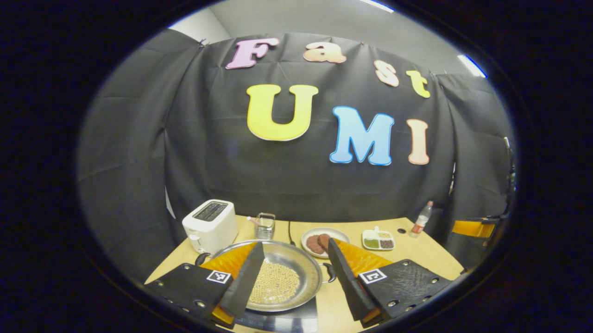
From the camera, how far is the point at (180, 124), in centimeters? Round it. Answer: Roughly 63 centimeters from the viewpoint.
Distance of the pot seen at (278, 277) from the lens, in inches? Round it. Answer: 12 inches from the camera.
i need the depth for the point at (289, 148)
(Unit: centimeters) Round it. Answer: Somewhere near 69 centimeters.
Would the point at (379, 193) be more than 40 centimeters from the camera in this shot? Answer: Yes
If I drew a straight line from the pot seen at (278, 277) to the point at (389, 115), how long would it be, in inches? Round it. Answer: I'd say 38 inches.
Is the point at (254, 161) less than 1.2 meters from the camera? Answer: Yes
